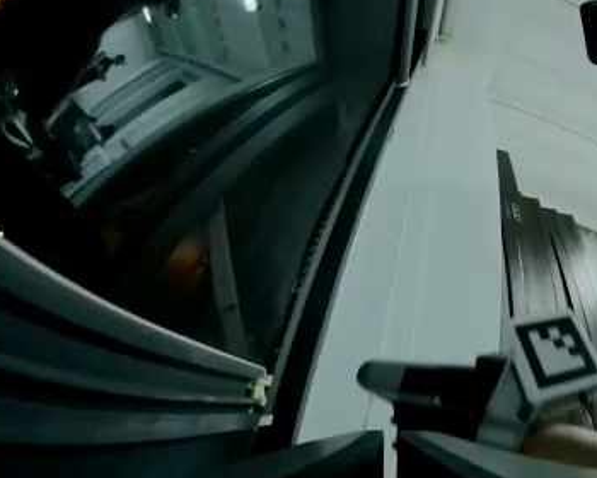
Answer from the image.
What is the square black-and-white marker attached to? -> The marker is on a gripper-like device at the lower right, in front of the white surface.
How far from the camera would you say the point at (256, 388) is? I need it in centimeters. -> 23.6 cm
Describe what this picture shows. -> A tilted wrist-camera view shows a dark reflective pane beside a white frame, with grey ridged strips at the lower left, dark slats at the right, and a device bearing a square black-and-white marker near the dark gripper tips at the bottom.
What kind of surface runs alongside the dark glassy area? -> A smooth white surface, like a frame or ledge, runs alongside it.
